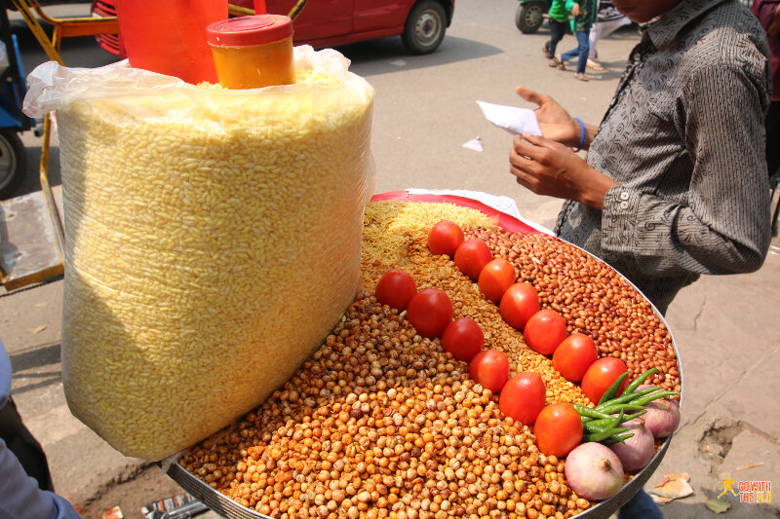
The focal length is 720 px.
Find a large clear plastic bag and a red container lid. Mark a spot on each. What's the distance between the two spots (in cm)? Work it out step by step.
Large clear plastic bag: pixel (200, 240), depth ≈ 77.8 cm
Red container lid: pixel (249, 30), depth ≈ 77.1 cm
Offset across the image ≈ 23.2 cm
Depth offset = 77.8 − 77.1 = 0.7 cm
Distance = √(offset across the image² + depth offset²) = √(23.2² + 0.7²) = 23.2 cm
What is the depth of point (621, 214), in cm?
110.1
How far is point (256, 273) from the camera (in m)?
0.812
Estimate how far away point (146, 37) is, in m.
0.829
